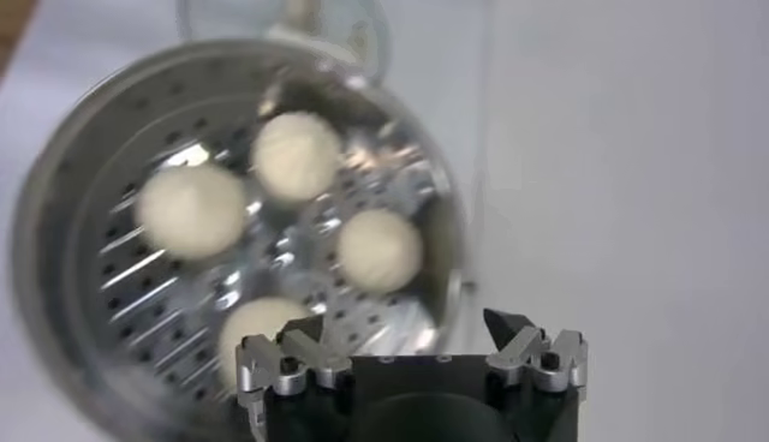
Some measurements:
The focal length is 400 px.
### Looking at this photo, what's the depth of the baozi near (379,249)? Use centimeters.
Estimated at 32.4 cm.

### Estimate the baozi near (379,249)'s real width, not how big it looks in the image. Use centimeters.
Close to 7.4 cm.

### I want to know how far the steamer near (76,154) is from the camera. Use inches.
About 10.1 in from the camera.

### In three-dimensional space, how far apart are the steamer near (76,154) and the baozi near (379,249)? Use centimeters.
Around 21.8 cm, point to point.

